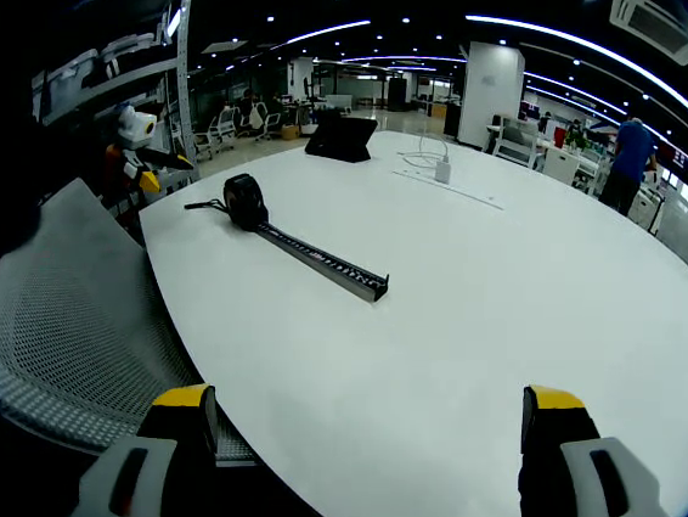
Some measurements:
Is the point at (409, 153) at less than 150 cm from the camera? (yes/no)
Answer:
yes
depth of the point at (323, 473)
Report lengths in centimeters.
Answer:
14.0 cm
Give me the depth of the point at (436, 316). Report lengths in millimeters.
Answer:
257 mm
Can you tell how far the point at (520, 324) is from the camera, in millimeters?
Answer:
239 mm
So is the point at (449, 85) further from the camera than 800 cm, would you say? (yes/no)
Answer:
no
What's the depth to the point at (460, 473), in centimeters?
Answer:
12.9 cm
